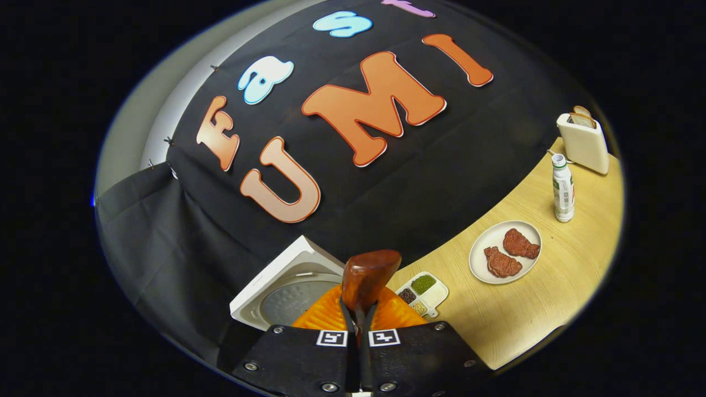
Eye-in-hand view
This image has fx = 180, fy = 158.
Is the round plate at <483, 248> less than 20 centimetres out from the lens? No
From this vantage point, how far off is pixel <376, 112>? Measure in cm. Around 46 centimetres
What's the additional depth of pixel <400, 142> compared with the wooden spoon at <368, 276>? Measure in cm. Around 41 centimetres
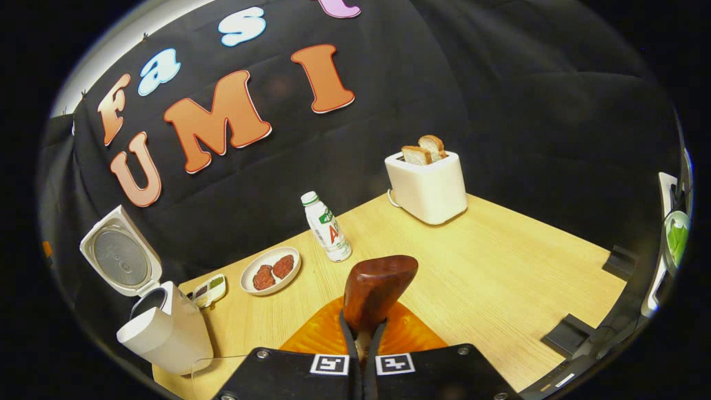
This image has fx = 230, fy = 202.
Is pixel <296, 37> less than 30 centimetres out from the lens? No
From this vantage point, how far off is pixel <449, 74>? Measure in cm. Around 75 centimetres
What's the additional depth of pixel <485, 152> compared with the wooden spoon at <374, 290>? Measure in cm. Around 69 centimetres
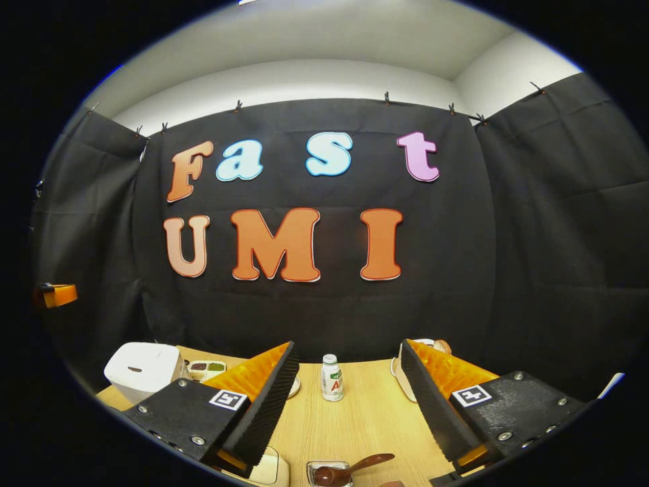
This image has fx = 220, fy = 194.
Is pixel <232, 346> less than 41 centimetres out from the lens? No
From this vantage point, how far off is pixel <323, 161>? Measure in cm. Around 83 centimetres
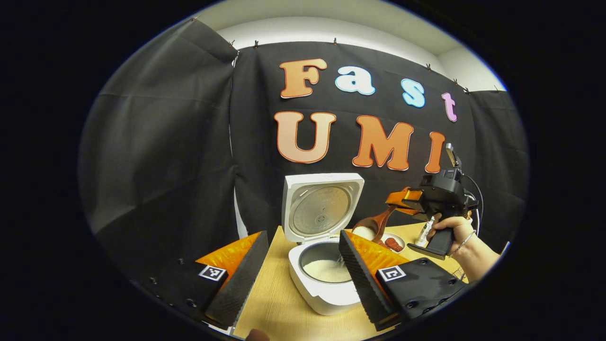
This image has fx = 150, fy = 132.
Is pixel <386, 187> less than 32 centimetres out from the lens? No
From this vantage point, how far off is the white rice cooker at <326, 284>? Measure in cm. Around 26 centimetres
